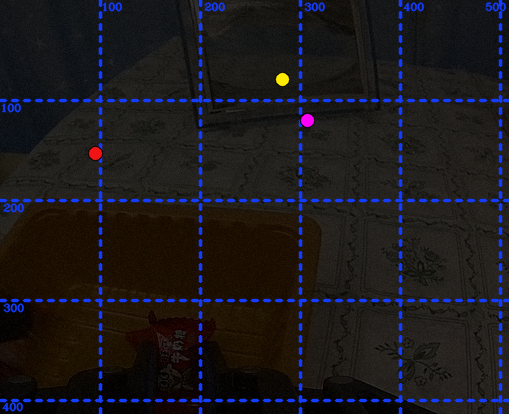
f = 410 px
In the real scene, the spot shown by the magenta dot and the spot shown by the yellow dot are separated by 6 centimetres, point to point.
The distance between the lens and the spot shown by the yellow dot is 46 centimetres.
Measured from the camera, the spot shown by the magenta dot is 49 centimetres away.
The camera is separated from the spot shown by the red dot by 46 centimetres.
